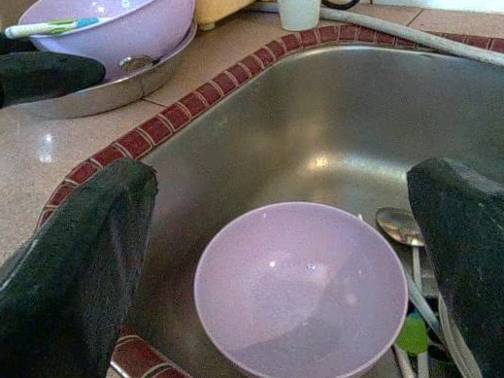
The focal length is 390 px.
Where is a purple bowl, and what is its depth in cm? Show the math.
Position in the image: (301, 291)
Opposite edges: (194, 292), (407, 292)
Size in pixels = 407 − 194 = 213 px
True size ≈ 14.2 cm
Distance from the camera = focal length × true size ÷ size in pixels = 390 × 14.2 ÷ 213 = 26.0 cm
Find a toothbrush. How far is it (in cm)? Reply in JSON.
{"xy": [56, 26], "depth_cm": 25.9}
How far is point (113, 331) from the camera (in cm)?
7.2
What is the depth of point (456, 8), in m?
0.377
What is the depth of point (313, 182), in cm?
38.1
